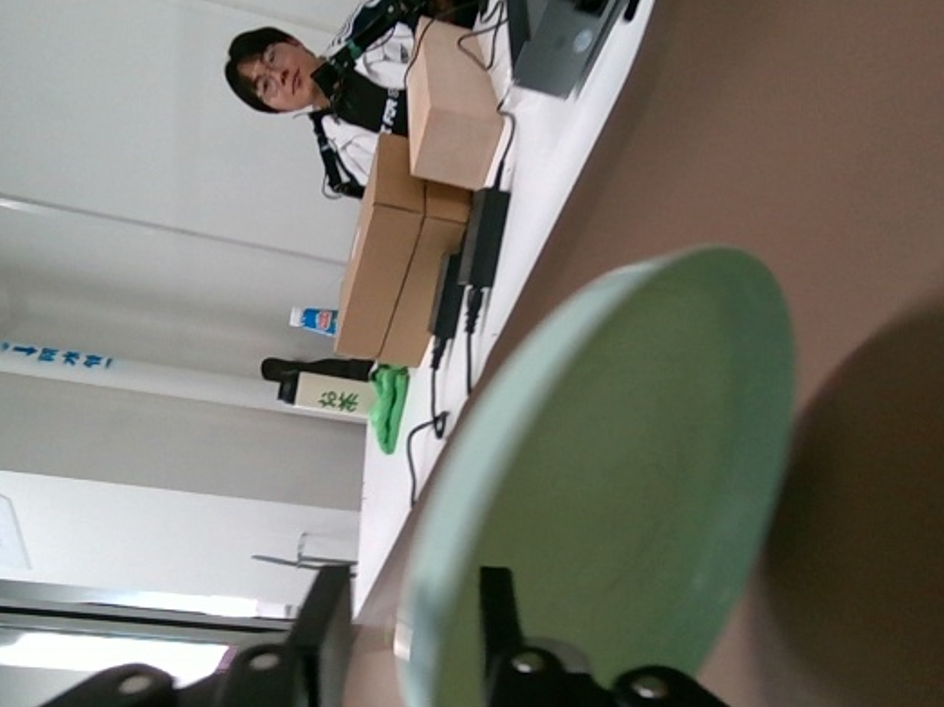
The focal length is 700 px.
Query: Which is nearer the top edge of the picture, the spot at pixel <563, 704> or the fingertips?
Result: the fingertips
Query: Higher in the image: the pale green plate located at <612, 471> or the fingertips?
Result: the pale green plate located at <612, 471>
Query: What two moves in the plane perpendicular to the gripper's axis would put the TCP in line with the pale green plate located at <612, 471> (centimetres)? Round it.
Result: 6 to the right and 2 up
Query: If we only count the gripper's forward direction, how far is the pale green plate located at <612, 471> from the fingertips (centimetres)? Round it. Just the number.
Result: 4
